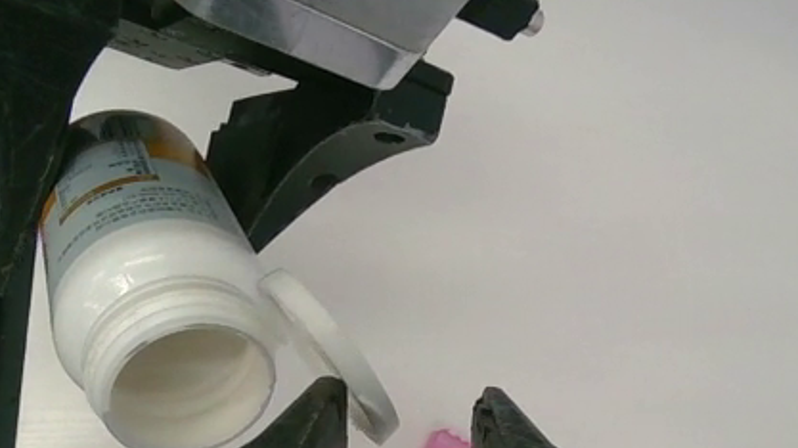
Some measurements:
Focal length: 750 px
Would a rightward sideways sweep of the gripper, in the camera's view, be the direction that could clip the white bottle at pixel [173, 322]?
No
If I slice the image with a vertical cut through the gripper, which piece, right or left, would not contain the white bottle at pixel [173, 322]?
Right
